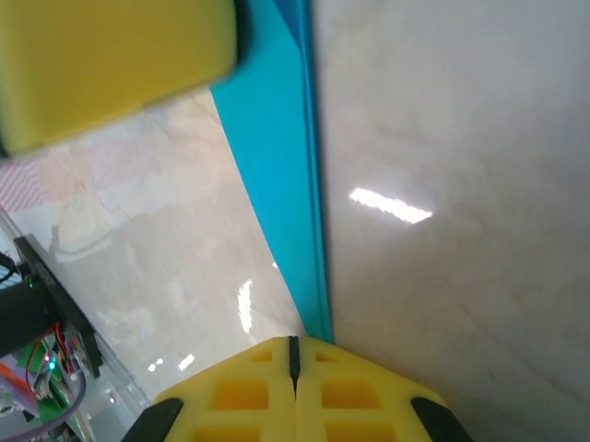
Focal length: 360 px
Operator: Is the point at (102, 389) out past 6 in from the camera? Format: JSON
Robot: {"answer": true}
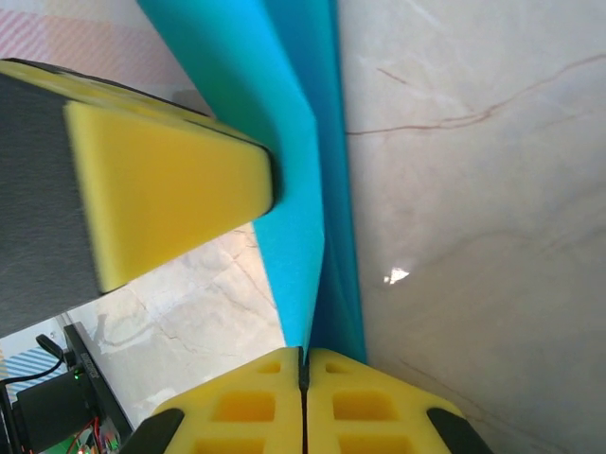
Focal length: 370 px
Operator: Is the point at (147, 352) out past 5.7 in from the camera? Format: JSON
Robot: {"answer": true}
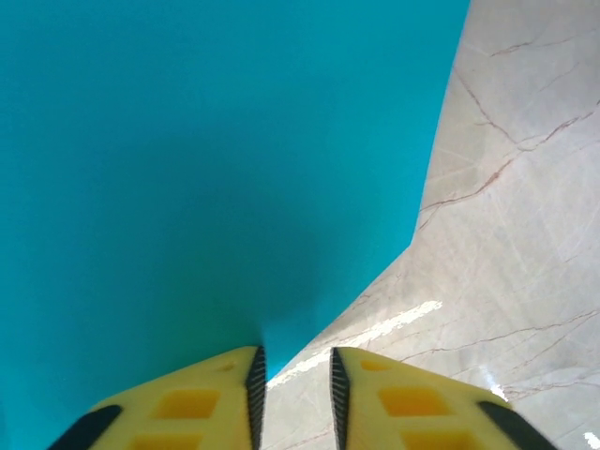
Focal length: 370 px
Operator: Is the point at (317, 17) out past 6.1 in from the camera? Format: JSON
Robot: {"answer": false}
